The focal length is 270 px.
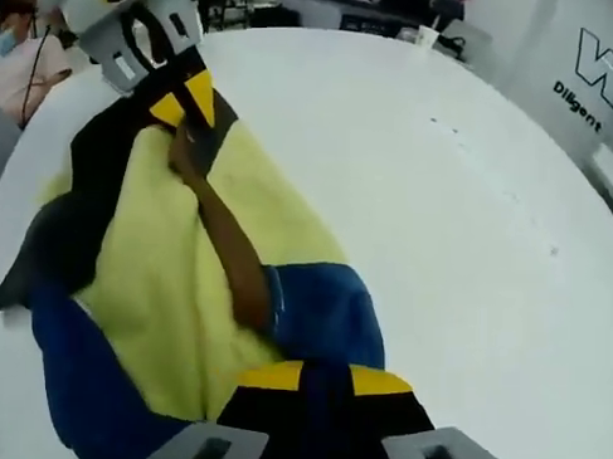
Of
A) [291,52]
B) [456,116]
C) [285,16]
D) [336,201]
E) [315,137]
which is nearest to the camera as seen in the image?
[336,201]

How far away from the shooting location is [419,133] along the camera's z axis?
0.278 meters

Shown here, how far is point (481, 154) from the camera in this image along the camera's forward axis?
0.288 meters

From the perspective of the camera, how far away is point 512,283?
17.2cm

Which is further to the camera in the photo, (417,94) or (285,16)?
(285,16)

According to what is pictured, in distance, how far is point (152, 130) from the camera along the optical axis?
0.156 m

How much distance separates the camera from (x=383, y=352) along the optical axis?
0.121 m

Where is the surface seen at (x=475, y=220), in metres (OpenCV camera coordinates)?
(0.152, -0.010, 0.207)

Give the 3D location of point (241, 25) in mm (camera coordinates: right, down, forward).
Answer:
(-1015, -3033, 3019)

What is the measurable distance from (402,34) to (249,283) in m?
2.275

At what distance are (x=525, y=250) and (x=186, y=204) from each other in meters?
0.293

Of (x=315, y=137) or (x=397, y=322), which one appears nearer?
(x=397, y=322)

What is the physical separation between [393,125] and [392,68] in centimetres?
24.9

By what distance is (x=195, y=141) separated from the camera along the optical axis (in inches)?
7.09

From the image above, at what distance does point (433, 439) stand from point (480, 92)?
2.415ft

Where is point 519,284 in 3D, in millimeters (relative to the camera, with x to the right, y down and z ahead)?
(183, 46, 173)

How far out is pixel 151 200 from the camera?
12.7 cm

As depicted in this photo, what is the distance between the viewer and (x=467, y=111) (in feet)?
1.236

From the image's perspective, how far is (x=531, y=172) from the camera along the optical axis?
0.304 metres

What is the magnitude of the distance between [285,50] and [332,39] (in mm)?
186

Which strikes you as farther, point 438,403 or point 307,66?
point 307,66

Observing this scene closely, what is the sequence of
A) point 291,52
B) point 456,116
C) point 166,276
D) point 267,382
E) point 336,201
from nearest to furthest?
point 267,382 < point 166,276 < point 336,201 < point 456,116 < point 291,52

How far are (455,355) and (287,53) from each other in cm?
47.2
